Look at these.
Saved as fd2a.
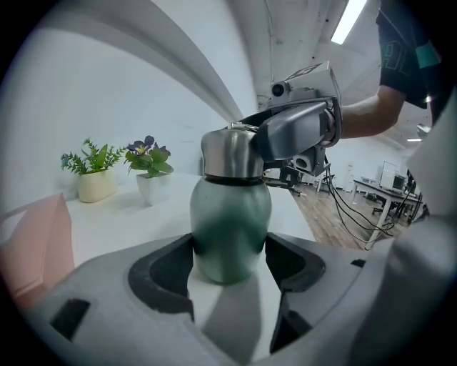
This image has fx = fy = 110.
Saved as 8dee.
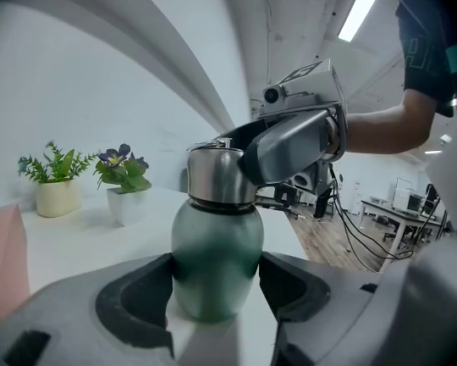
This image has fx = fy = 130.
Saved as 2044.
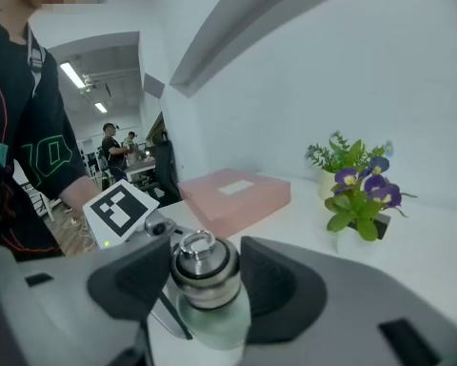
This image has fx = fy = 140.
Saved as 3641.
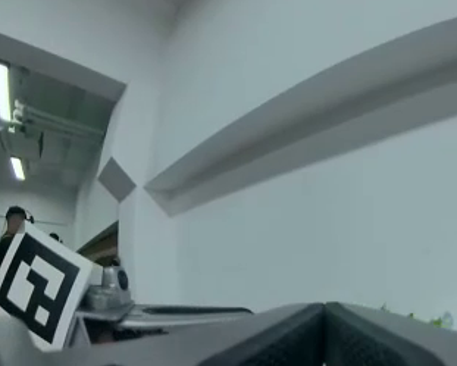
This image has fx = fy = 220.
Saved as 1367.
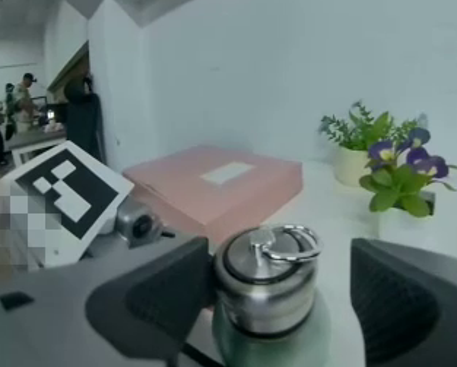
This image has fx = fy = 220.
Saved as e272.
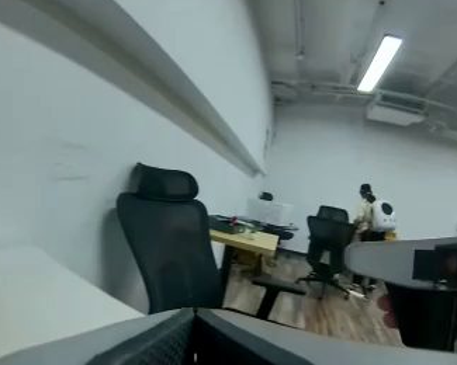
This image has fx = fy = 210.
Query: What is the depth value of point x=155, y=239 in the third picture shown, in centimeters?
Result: 9.5 centimeters.
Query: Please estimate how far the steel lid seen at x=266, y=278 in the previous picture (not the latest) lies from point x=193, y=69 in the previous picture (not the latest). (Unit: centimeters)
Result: ~87.4 centimeters
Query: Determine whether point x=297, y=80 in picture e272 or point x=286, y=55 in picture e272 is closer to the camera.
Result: Point x=286, y=55 in picture e272, by the look of it.
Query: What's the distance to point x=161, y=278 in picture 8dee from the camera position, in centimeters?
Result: Around 5.8 centimeters.
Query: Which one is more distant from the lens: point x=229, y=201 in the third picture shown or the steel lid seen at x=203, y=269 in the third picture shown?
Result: My answer is point x=229, y=201 in the third picture shown.
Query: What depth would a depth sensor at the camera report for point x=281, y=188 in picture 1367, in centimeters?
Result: Roughly 39.1 centimeters from the viewpoint.
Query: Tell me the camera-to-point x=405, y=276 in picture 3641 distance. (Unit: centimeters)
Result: 36.6 centimeters.
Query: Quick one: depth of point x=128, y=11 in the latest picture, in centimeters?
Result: Roughly 53.7 centimeters from the viewpoint.
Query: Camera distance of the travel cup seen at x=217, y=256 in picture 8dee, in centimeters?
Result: About 6.3 centimeters.
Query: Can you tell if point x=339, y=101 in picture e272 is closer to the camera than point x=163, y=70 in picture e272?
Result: no
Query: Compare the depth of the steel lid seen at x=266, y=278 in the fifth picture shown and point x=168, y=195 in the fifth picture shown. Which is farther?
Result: It would be point x=168, y=195 in the fifth picture shown.
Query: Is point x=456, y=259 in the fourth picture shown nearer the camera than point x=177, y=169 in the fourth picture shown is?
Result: yes
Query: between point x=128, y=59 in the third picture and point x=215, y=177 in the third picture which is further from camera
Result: Farther: point x=128, y=59 in the third picture
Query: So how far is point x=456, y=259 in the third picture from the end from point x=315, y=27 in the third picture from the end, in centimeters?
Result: Around 71.9 centimeters.
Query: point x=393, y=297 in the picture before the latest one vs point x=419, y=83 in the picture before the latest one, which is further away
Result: Looks like point x=419, y=83 in the picture before the latest one.
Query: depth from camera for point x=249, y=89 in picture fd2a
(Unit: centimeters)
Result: It's 186.9 centimeters away.
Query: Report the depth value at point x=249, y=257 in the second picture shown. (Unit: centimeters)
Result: I'd estimate 7.0 centimeters.
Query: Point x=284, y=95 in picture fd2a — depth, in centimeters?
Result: The camera is 11.5 centimeters from point x=284, y=95 in picture fd2a.
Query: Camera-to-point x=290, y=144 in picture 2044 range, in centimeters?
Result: Point x=290, y=144 in picture 2044 sits about 54.0 centimeters away.
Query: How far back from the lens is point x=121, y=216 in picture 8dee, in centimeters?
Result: Its depth is about 18.4 centimeters.
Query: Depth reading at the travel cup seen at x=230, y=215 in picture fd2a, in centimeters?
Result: 6.2 centimeters or so.
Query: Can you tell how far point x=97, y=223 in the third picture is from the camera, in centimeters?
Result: Looks like 11.4 centimeters.
